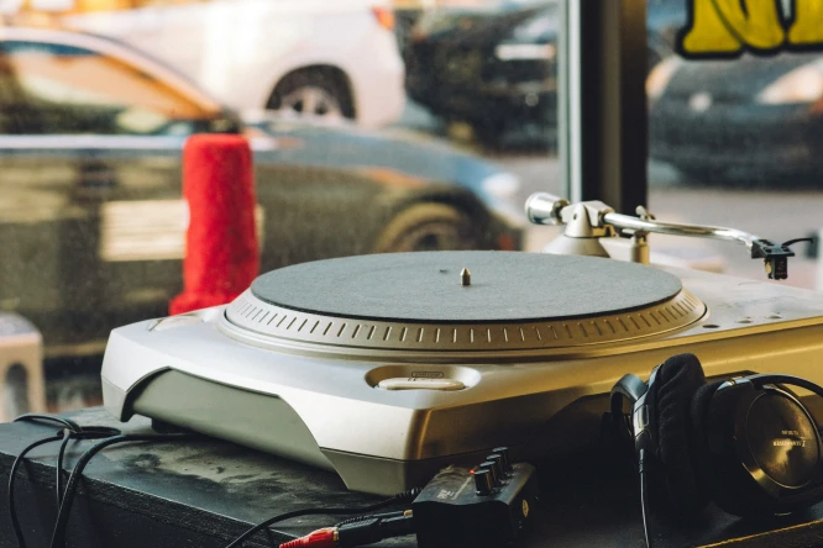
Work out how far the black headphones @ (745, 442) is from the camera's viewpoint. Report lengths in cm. 110.2 cm
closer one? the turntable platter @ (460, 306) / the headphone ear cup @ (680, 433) The headphone ear cup
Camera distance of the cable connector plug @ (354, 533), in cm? 111.2 cm
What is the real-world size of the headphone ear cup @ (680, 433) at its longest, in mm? 93 mm
